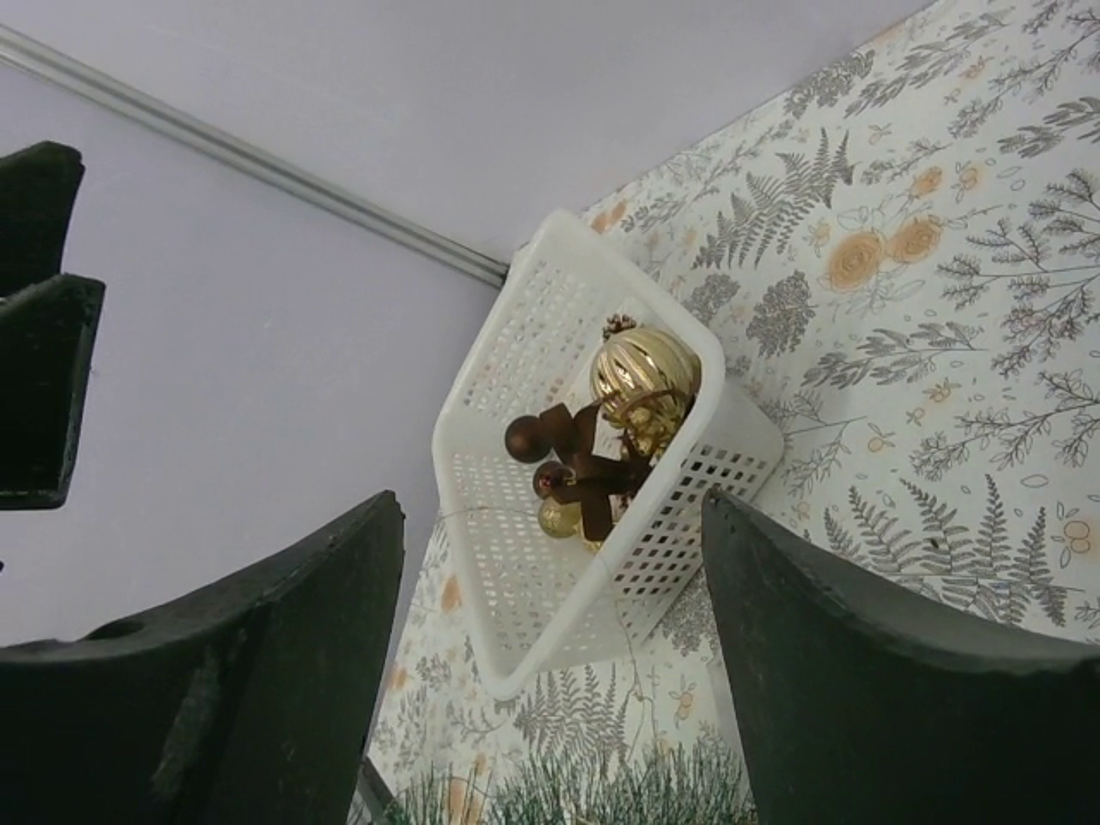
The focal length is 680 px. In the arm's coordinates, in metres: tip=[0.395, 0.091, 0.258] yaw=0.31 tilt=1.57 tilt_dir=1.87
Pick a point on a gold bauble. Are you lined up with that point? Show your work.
Gold bauble: pixel (559, 519)
Spot straight below the gripper: (1082, 702)
Error right in the picture ≈ -0.288 m
Error up in the picture ≈ 0.218 m
Picture right, in the arm's axes = (cos(yaw), sin(yaw)) = (cos(0.31), sin(0.31)) = (0.952, 0.305)
Picture up, in the arm's axes = (-sin(yaw), cos(yaw)) = (-0.305, 0.952)
Move = error right × picture right + error up × picture up = -0.288 × (0.952, 0.305) + 0.218 × (-0.305, 0.952) = (-0.341, 0.120) m
Target = tip + move = (0.395, 0.091) + (-0.341, 0.120) = (0.054, 0.211) m
Length of the move = √((-0.341)² + 0.120²) = 0.361 m
Lined up (within 0.02 m)? 0.361 ≥ 0.02, so no
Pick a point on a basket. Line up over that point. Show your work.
Basket: pixel (525, 585)
Spot straight below the gripper: (1082, 702)
Error right in the picture ≈ -0.302 m
Error up in the picture ≈ 0.159 m
Picture right, in the arm's axes = (cos(yaw), sin(yaw)) = (cos(0.31), sin(0.31)) = (0.952, 0.305)
Picture up, in the arm's axes = (-sin(yaw), cos(yaw)) = (-0.305, 0.952)
Move = error right × picture right + error up × picture up = -0.302 × (0.952, 0.305) + 0.159 × (-0.305, 0.952) = (-0.336, 0.059) m
Target = tip + move = (0.395, 0.091) + (-0.336, 0.059) = (0.059, 0.150) m
Length of the move = √((-0.336)² + 0.059²) = 0.341 m
Lined up already (within 0.02 m)? 0.341 ≥ 0.02, so no
